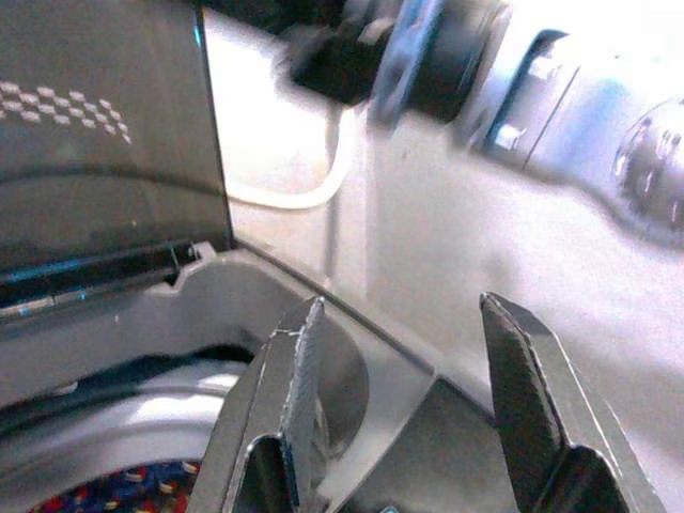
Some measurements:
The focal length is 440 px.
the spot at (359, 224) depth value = 820mm
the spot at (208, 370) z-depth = 438mm
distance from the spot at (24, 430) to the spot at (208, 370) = 162mm
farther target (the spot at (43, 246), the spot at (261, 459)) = the spot at (43, 246)
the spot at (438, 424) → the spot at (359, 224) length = 611mm
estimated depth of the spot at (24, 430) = 386mm
